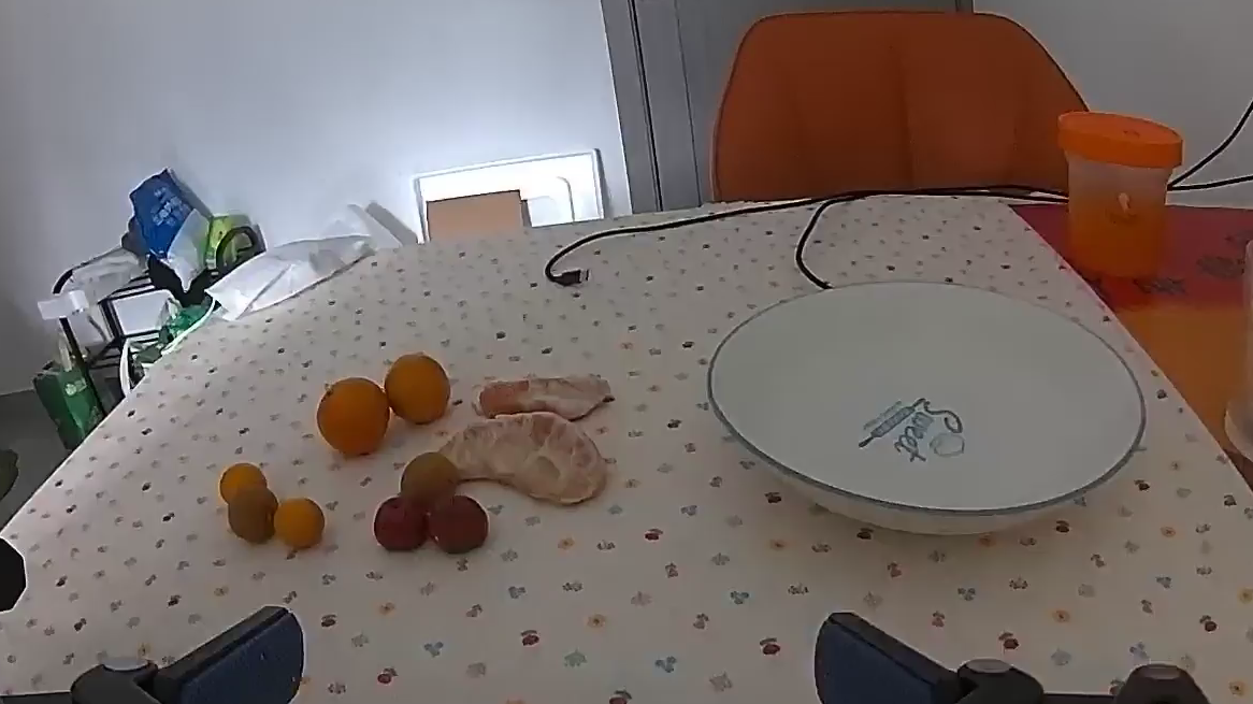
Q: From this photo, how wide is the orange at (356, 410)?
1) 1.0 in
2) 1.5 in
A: 2)
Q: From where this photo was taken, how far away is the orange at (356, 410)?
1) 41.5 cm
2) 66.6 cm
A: 1)
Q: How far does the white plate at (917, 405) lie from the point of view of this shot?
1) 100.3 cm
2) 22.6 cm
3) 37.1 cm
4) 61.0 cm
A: 3)
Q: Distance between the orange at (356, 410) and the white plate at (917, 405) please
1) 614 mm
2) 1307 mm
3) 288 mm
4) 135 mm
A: 3)
